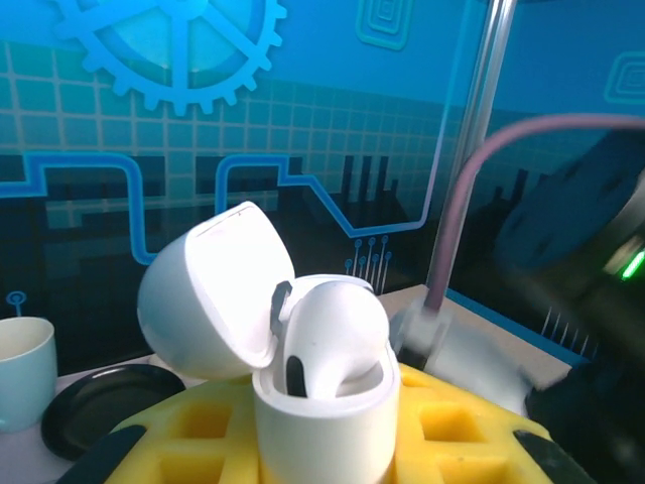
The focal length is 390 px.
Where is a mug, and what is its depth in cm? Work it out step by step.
Position in the image: (22, 368)
Edge pixels: (28, 317), (28, 427)
Apparent size = 427 - 317 = 110 px
True size: about 12.0 cm
Depth = focal length * true size / apparent size = 390 * 12.0 / 110 = 42.5 cm
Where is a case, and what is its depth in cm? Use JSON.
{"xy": [323, 424], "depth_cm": 4.7}
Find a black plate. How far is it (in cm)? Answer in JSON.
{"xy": [101, 403], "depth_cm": 46.2}
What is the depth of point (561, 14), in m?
0.687
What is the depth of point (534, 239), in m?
0.138
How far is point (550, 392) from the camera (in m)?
0.176
